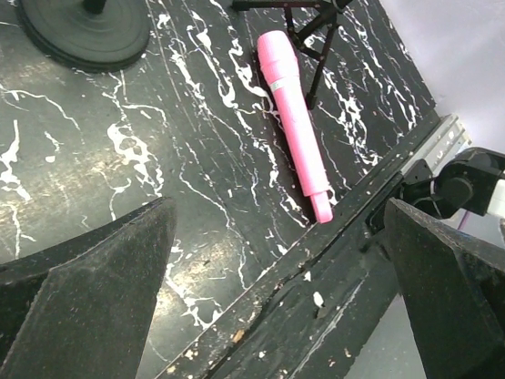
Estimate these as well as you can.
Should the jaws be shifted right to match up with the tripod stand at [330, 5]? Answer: yes
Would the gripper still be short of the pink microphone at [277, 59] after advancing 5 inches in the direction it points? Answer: yes
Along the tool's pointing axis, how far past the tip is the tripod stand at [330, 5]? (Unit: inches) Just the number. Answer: 12.8
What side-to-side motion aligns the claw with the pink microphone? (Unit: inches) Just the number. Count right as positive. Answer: -0.3
